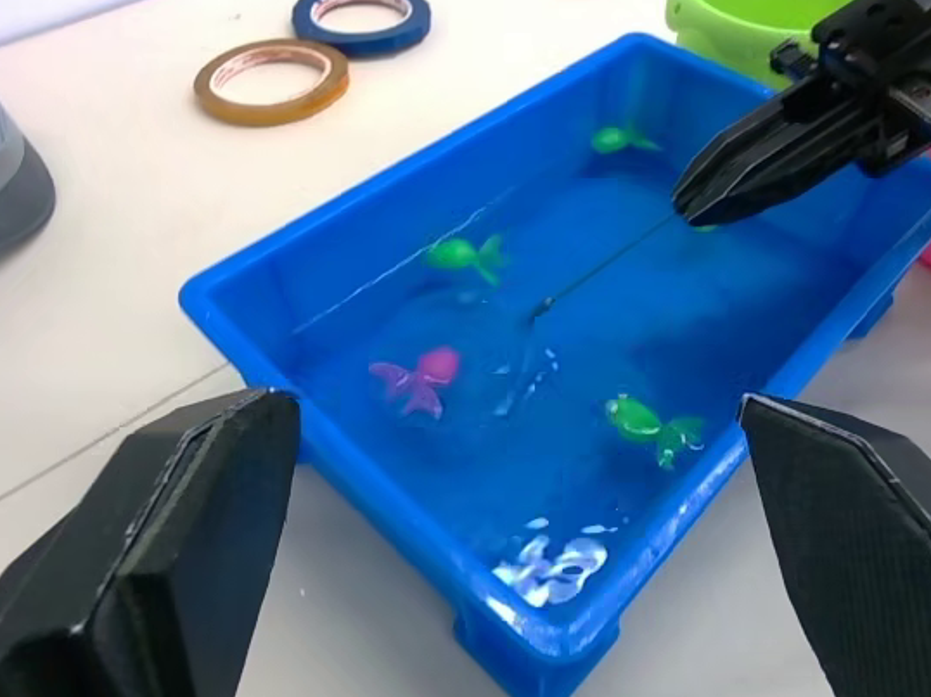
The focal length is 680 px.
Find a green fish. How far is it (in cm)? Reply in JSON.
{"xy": [455, 255], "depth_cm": 32.9}
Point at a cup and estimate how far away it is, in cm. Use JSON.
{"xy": [717, 16], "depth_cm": 35.4}
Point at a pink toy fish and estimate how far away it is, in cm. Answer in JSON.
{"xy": [435, 370], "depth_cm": 29.7}
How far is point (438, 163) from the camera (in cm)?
30.4
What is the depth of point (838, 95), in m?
0.235
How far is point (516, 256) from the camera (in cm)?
34.4
